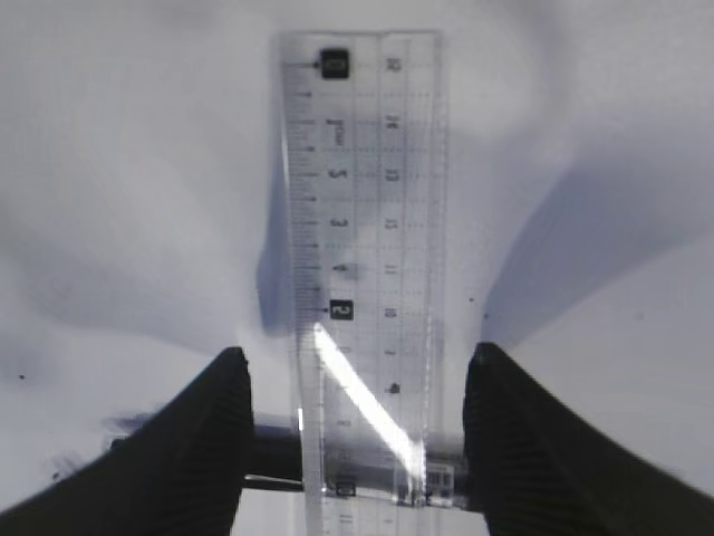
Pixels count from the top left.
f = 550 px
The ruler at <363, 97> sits 2.2 inches from the gripper's fingertips.
